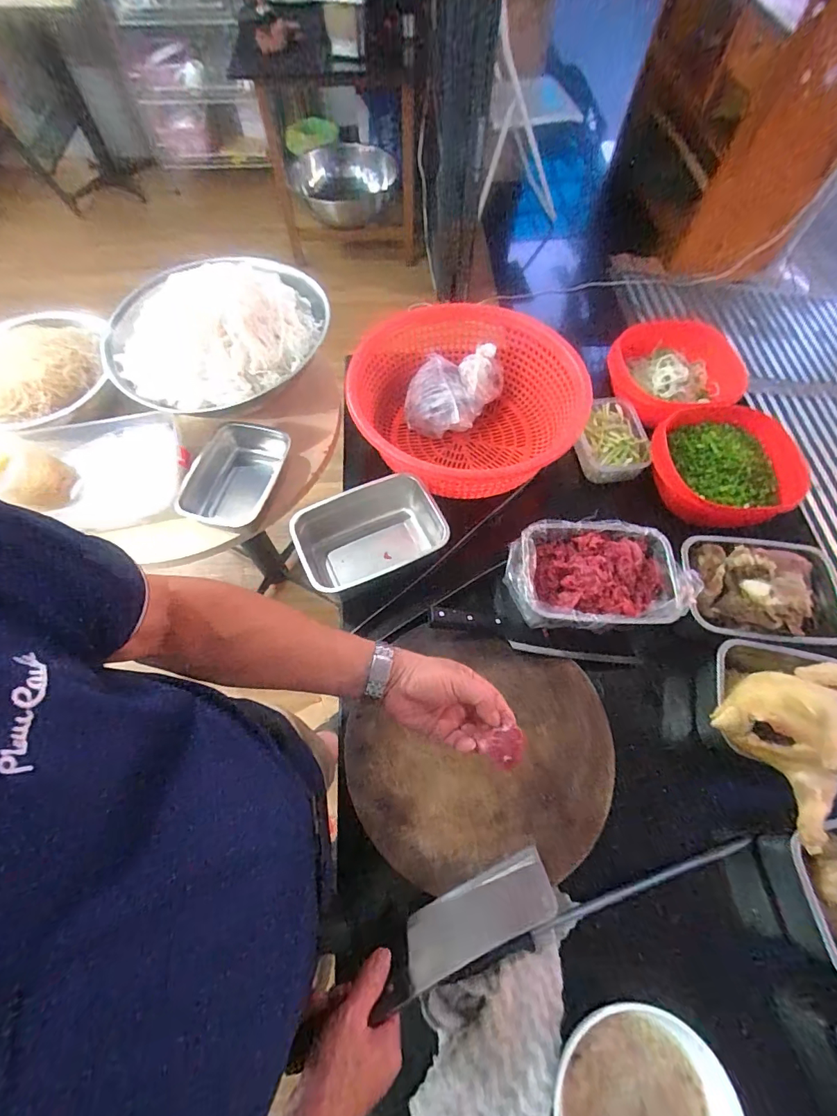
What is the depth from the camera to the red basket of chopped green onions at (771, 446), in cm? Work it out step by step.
Opposite edges: (651, 469), (810, 469)
True size across the line of sight ≈ 26.5 cm
Size in pixels = 810 - 651 = 159 px
Focal length ≈ 460 px
Depth = focal length × true size / size in pixels = 460 × 26.5 / 159 = 76.7 cm
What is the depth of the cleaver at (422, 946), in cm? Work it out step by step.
Opposite edges: (292, 1044), (554, 894)
True size across the line of sight ≈ 30.9 cm
Size in pixels = √((554 - 292)² + (1044 - 894)²) = 302 px
Depth = focal length × true size / size in pixels = 460 × 30.9 / 302 = 47.1 cm
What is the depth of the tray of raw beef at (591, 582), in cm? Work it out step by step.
Opposite edges: (504, 580), (700, 581)
True size across the line of sight ≈ 28.2 cm
Size in pixels = √((700 - 504)² + (581 - 580)²) = 196 px
Depth = focal length × true size / size in pixels = 460 × 28.2 / 196 = 66.2 cm
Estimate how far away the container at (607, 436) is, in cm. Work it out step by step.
Opposite edges: (611, 398), (611, 483)
True size across the line of sight ≈ 15.1 cm
Size in pixels = 483 - 398 = 85 px
Depth = focal length × true size / size in pixels = 460 × 15.1 / 85 = 81.7 cm
